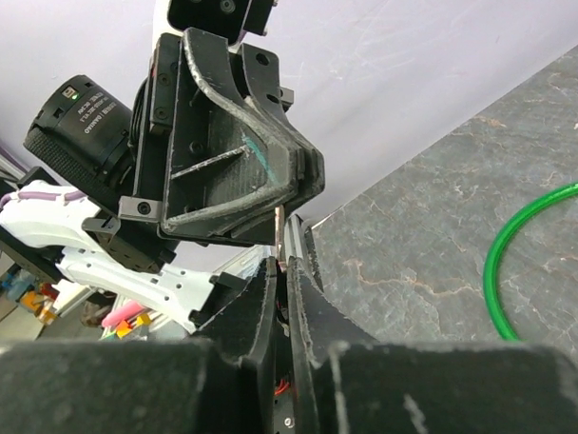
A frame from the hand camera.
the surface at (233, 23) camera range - 0.231 m
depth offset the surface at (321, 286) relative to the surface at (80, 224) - 0.222 m
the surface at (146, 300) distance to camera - 0.465 m
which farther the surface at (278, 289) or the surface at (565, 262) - The surface at (565, 262)
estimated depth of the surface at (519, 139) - 0.527 m
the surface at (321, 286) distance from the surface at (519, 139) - 0.326 m
